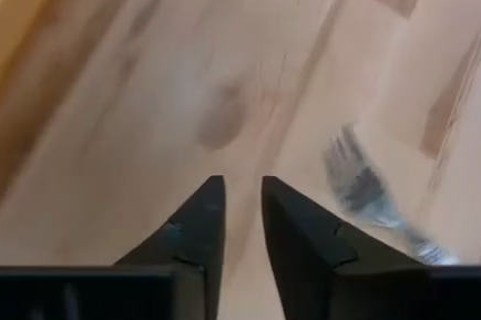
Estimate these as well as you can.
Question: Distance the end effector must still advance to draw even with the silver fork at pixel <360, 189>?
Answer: about 0.056 metres

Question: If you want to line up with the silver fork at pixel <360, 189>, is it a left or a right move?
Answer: right

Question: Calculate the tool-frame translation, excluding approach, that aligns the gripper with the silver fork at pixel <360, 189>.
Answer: right 0.060 metres / down 0.030 metres

